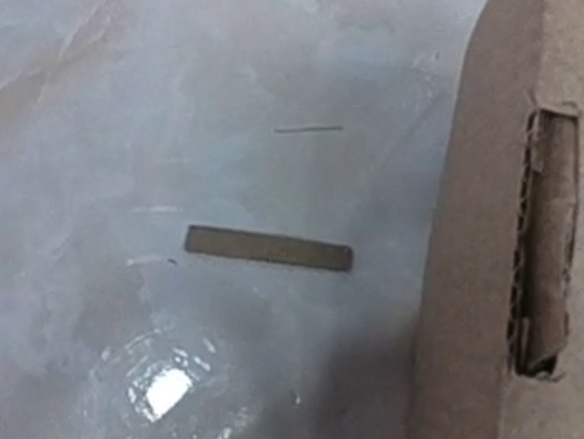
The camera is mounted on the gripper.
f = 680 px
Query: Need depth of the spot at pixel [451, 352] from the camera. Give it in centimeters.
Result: ~8.0 centimeters
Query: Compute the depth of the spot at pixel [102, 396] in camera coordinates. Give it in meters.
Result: ~0.116 meters
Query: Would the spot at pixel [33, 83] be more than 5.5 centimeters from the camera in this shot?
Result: yes
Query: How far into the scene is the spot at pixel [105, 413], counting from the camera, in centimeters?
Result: ~11.5 centimeters
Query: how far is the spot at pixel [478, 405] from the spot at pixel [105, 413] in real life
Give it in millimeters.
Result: ~72 millimeters
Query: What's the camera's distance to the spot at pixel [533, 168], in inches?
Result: ~2.8 inches
